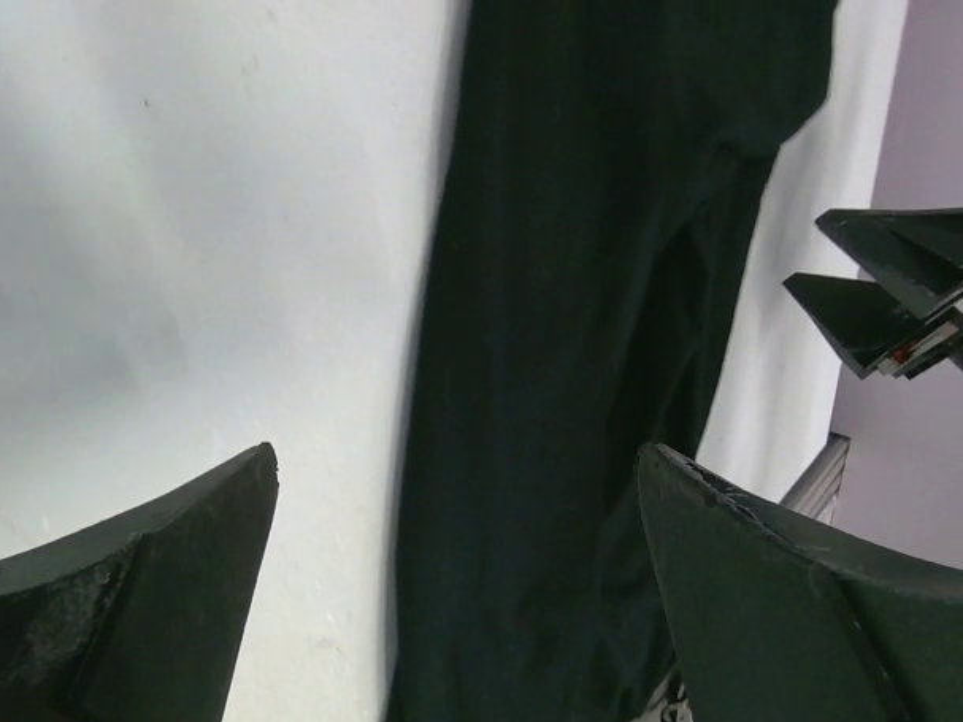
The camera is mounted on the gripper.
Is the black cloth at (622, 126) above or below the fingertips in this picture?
above
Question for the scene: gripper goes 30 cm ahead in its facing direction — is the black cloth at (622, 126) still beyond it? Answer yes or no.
no
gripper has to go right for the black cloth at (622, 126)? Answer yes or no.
yes
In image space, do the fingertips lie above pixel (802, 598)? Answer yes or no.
yes
